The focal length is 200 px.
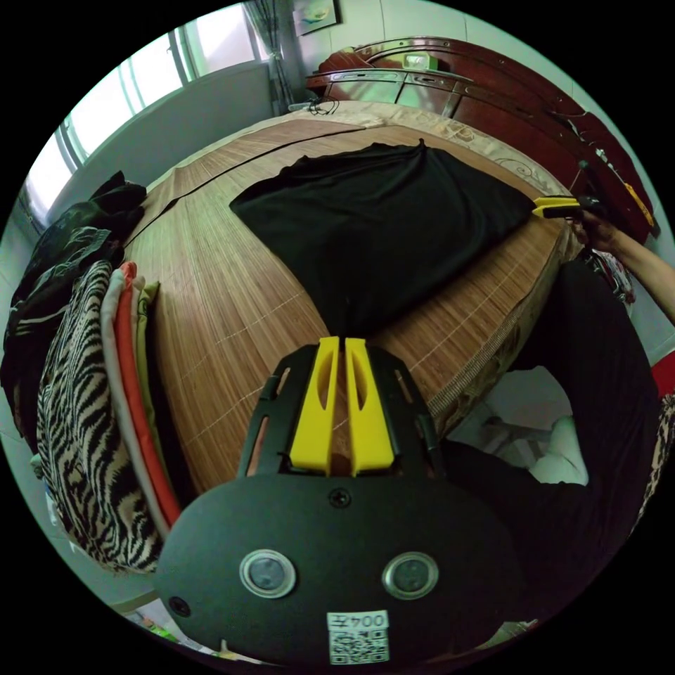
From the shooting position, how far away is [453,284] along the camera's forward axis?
0.722ft

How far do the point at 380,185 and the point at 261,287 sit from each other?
0.301 metres

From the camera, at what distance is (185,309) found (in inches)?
9.61

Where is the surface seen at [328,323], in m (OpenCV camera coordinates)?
(-0.011, -0.021, 0.202)

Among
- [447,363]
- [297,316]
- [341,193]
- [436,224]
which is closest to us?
[447,363]

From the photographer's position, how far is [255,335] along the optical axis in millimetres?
217

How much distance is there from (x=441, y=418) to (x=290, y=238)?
0.953 feet

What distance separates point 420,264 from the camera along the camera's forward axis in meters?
0.230

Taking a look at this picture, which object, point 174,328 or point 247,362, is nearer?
point 247,362

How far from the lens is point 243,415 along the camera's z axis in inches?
7.22

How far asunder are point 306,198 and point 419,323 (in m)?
0.296

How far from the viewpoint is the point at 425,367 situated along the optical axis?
18.8 cm

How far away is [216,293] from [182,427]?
18.5 cm

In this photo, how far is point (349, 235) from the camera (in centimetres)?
25.0

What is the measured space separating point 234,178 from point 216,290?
0.451m

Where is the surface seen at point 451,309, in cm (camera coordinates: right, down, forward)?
(12.9, -4.0, 20.8)

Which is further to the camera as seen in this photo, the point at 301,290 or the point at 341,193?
the point at 341,193

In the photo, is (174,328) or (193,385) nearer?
(193,385)

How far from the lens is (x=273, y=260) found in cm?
26.0

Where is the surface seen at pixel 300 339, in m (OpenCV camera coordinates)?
(-0.042, -0.005, 0.212)

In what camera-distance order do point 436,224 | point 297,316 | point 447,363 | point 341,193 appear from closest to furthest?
point 447,363, point 297,316, point 436,224, point 341,193

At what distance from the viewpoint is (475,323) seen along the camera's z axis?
0.200 metres

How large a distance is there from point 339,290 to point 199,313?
0.200 m
